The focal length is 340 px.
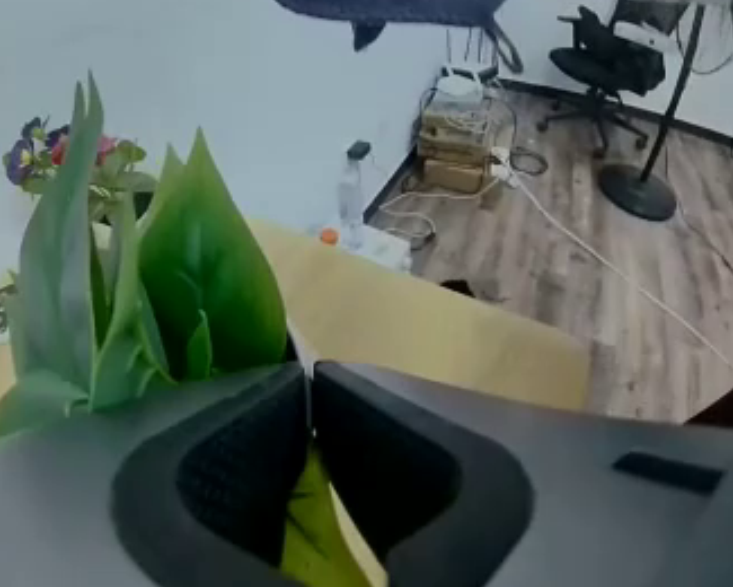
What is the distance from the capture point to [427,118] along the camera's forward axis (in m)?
1.379

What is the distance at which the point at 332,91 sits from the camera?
0.777 m

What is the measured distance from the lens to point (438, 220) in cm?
143.9

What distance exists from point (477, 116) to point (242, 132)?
3.781 feet

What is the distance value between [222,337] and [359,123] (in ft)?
3.369

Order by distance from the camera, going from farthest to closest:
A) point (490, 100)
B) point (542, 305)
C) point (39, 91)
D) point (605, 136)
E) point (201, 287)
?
point (605, 136)
point (490, 100)
point (542, 305)
point (39, 91)
point (201, 287)

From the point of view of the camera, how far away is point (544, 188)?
1.542 meters

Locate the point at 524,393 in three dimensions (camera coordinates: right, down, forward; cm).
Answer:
(12.4, 8.2, 27.0)

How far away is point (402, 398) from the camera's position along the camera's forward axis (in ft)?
0.297

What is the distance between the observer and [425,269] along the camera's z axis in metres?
1.304

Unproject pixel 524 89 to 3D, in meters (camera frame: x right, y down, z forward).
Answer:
(1.156, -1.335, 2.026)

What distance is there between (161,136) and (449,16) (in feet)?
1.655

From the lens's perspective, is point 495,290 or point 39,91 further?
point 495,290

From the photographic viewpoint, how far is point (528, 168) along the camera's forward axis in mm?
1626

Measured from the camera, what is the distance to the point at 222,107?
50.5 centimetres

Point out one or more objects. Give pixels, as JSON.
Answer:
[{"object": "green leaf", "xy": [328, 540]}]

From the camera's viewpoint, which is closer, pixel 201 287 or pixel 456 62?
pixel 201 287

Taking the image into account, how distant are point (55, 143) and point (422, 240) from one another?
49.87 inches
